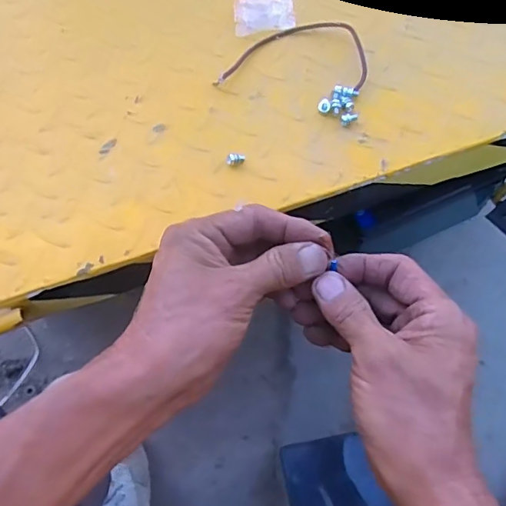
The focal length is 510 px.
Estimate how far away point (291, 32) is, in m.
0.392
